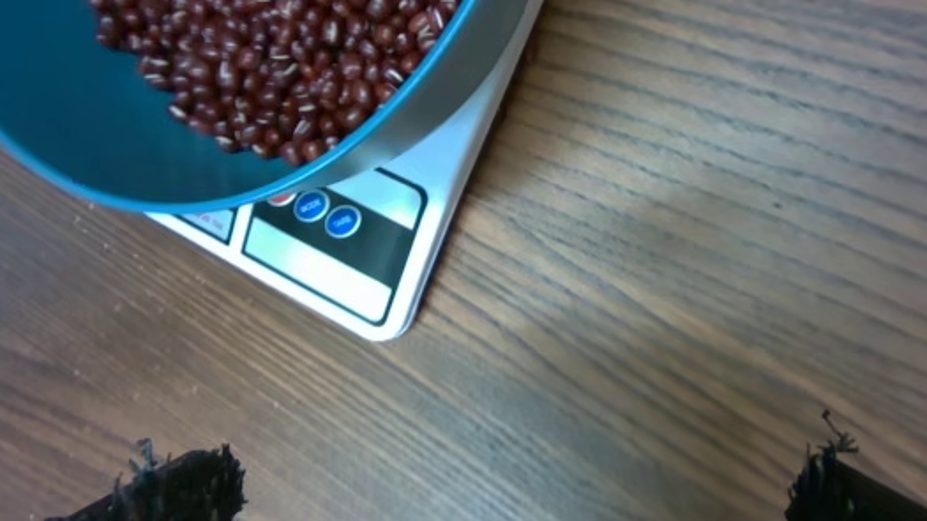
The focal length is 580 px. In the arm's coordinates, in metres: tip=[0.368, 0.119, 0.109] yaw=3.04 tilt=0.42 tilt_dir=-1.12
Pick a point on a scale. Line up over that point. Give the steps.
Scale: at (338, 242)
Going straight down, the gripper lands at: (594, 348)
Offset right in the picture: about -0.093 m
Offset up in the picture: about 0.037 m
Picture right, in the arm's axes = (cos(yaw), sin(yaw)) = (cos(3.04), sin(3.04)) = (-0.995, 0.101)
Picture up, in the arm's axes = (-sin(yaw), cos(yaw)) = (-0.101, -0.995)
Move = offset right * picture right + offset up * picture up = -0.093 * (-0.995, 0.101) + 0.037 * (-0.101, -0.995) = (0.089, -0.046) m
New position = tip + move = (0.368, 0.119) + (0.089, -0.046) = (0.457, 0.073) m
Length of the move = sqrt(0.089^2 + (-0.046)^2) = 0.100 m
Already lined up (within 0.02 m)? 0.100 >= 0.02, so no
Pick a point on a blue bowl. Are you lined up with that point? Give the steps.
Blue bowl: at (59, 96)
Going straight down, the gripper lands at: (594, 348)
Offset right in the picture: about -0.138 m
Offset up in the picture: about 0.077 m
Picture right, in the arm's axes = (cos(yaw), sin(yaw)) = (cos(3.04), sin(3.04)) = (-0.995, 0.101)
Picture up, in the arm's axes = (-sin(yaw), cos(yaw)) = (-0.101, -0.995)
Move = offset right * picture right + offset up * picture up = -0.138 * (-0.995, 0.101) + 0.077 * (-0.101, -0.995) = (0.130, -0.091) m
New position = tip + move = (0.368, 0.119) + (0.130, -0.091) = (0.498, 0.028) m
Length of the move = sqrt(0.130^2 + (-0.091)^2) = 0.159 m
Lined up (within 0.02 m)? 0.159 >= 0.02, so no
